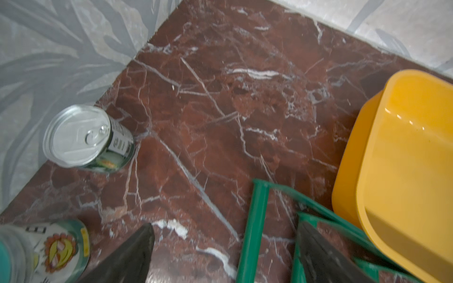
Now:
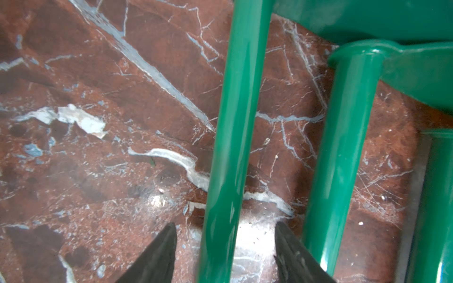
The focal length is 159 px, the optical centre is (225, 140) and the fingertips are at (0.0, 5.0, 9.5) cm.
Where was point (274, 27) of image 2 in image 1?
[270, 192]
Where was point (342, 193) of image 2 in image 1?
out of view
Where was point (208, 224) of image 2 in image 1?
out of view
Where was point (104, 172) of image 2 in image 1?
[181, 258]
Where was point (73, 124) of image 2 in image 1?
[172, 229]
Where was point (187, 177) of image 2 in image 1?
[223, 267]
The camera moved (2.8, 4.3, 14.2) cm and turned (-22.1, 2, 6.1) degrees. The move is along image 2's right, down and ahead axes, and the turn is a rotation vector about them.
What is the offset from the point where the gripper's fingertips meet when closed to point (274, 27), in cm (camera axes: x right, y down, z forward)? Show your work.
Same point in image 1: (270, 192)
Lens distortion: small, but non-square pixels can throw off triangulation
Depth by eye: about 11.0 cm
Right of the camera: about 3.4 cm
Down from the camera: about -7.4 cm
From the fingertips = (right, down, depth) - fingertips = (3.4, -7.4, 11.0) - (0.0, 5.0, 9.5) = (3.4, -12.4, 1.5) cm
Between the fingers? no
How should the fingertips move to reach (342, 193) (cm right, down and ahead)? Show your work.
Same point in image 1: out of view, so can't triangulate
Depth by eye: about 9.3 cm
Right of the camera: about 6.8 cm
Down from the camera: about 2.9 cm
From the fingertips = (right, down, depth) - fingertips = (6.8, 2.9, 9.3) - (0.0, 5.0, 9.5) = (6.8, -2.1, -0.2) cm
Between the fingers? no
